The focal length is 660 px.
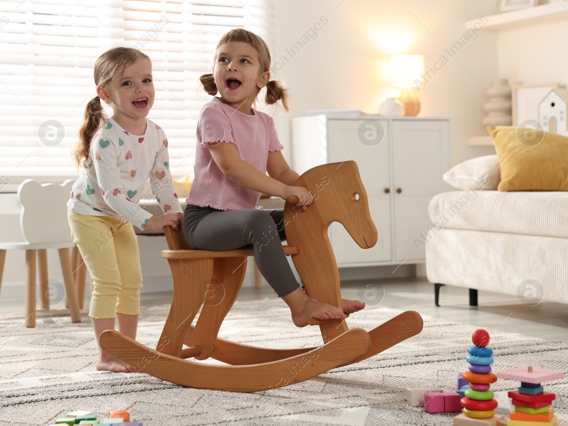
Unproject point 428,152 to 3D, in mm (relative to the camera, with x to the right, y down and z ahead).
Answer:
(824, -345, 3751)

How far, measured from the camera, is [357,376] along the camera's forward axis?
162 centimetres

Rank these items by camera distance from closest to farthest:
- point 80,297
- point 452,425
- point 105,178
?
point 452,425 < point 105,178 < point 80,297

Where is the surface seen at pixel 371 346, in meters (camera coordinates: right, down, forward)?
(0.21, 0.32, 1.56)

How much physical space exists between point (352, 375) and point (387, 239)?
2.11 metres

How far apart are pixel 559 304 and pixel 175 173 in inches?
82.0

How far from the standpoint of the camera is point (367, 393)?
146 centimetres

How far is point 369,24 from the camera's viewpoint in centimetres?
406

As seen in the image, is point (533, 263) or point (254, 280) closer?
point (533, 263)

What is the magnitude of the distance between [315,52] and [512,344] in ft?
8.04

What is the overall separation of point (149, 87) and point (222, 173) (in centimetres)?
35

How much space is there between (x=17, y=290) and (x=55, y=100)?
3.28 feet

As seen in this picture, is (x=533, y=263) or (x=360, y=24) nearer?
(x=533, y=263)

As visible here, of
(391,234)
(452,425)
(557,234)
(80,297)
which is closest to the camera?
(452,425)

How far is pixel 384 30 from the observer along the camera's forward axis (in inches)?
161

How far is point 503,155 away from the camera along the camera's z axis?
2709 millimetres

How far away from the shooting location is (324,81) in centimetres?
397

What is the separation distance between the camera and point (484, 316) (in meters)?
2.55

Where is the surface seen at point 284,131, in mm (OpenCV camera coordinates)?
(2, -480, 3875)

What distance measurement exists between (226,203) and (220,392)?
0.44m

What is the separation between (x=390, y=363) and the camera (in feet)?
5.76

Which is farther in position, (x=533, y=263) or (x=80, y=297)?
(x=80, y=297)

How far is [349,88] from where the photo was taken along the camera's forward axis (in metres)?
4.02
